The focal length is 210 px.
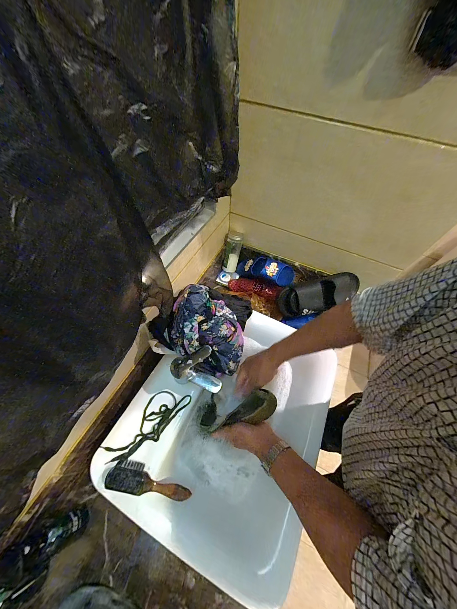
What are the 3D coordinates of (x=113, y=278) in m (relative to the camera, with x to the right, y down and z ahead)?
(-0.206, -0.047, 0.371)

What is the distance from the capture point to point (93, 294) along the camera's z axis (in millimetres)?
360

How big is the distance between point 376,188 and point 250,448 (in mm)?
707

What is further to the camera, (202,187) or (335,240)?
(335,240)

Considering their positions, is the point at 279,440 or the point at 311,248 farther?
the point at 311,248

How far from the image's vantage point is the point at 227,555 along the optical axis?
404mm

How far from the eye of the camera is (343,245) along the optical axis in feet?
2.227

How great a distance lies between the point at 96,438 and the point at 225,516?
0.353m

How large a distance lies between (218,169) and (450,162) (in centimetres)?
50.9

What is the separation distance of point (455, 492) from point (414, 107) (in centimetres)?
64.1

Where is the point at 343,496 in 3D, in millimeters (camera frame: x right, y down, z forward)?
(194, 322, 349)

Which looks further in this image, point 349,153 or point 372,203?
point 372,203

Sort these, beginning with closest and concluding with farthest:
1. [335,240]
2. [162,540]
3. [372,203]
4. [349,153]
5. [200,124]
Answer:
[200,124], [162,540], [349,153], [372,203], [335,240]

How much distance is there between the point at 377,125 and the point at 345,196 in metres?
0.153

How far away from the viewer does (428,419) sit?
0.228 meters

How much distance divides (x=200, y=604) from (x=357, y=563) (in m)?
0.403

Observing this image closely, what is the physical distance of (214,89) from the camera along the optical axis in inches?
12.88

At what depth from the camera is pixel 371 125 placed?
45.7cm

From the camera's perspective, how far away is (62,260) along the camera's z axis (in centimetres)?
32.2

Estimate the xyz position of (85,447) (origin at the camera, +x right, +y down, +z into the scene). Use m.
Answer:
(-0.342, 0.343, 0.497)

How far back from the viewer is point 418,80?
39.0cm

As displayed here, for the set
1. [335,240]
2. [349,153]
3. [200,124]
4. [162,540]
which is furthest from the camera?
[335,240]

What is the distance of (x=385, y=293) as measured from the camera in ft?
1.185
